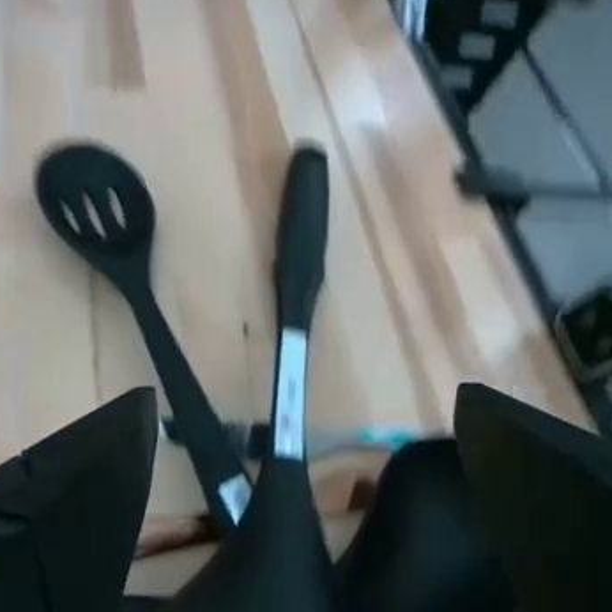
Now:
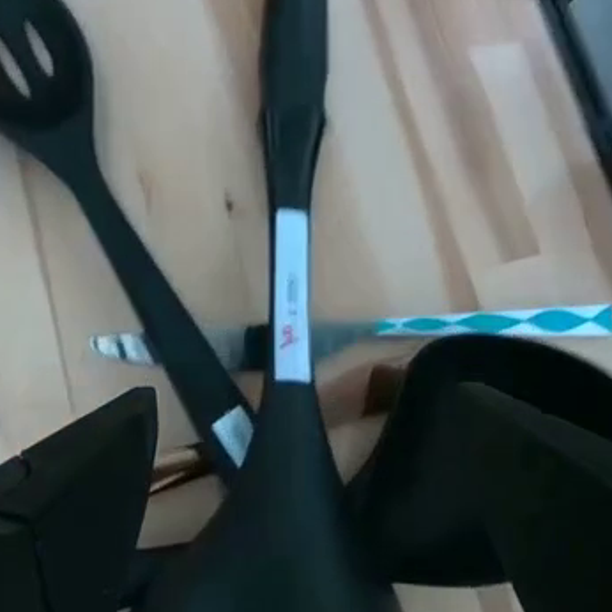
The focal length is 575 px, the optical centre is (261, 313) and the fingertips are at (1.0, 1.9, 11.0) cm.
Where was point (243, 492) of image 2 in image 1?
[236, 541]
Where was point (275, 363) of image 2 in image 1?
[274, 443]
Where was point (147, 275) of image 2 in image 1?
[180, 367]
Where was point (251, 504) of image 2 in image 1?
[243, 554]
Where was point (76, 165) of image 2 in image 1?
[135, 283]
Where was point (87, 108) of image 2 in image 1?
[146, 249]
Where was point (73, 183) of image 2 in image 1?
[130, 296]
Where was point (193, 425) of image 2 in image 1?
[203, 491]
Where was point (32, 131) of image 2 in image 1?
[105, 258]
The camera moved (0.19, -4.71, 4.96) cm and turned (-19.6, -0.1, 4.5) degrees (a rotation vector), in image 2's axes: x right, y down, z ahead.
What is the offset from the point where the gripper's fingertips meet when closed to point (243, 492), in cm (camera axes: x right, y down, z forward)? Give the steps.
Same point in image 1: (236, 541)
Lens distortion: small
Without the rotation = (236, 541) rotated by (19.6, 0.1, -4.5) degrees = (248, 335)
Parallax in y = 335 − 492 = -157 px
Pixels from centre = 335 − 313 = 22 px
Depth = (focal length × move down − pixels from centre × move ahead) / parallax = (575 × (-4.71) − 22 × 4.96) / (-157) = (-2708.25 − 109.12) / (-157) = -2817.37 / (-157) = 17.9 cm
Right of the camera = (x − centre x) × depth / focal length = (243 − 261) × 17.9 / 575 = -0.6 cm
Down from the camera = (y − centre y) × depth / focal length = (492 − 313) × 17.9 / 575 = 5.6 cm
Offset = (right, down, depth) − fingertips = (-0.6, 5.6, 17.9) − (1.0, 1.9, 11.0) = (-1.6, 3.7, 6.9) cm
Between the fingers? no
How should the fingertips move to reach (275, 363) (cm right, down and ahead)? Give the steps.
Same point in image 1: (274, 443)
Lens distortion: small
Without the rotation = (274, 443) rotated by (19.6, 0.1, -4.5) degrees = (277, 243)
Parallax in y = 243 − 363 = -120 px
Pixels from centre = 243 − 313 = -70 px
Depth = (focal length × move down − pixels from centre × move ahead) / parallax = (575 × (-4.71) − (-70) × 4.96) / (-120) = (-2708.25 − (-347.2)) / (-120) = -2361.05 / (-120) = 19.7 cm
Right of the camera = (x − centre x) × depth / focal length = (275 − 261) × 19.7 / 575 = 0.5 cm
Down from the camera = (y − centre y) × depth / focal length = (363 − 313) × 19.7 / 575 = 1.7 cm
Offset = (right, down, depth) − fingertips = (0.5, 1.7, 19.7) − (1.0, 1.9, 11.0) = (-0.5, -0.2, 8.7) cm
Between the fingers? no
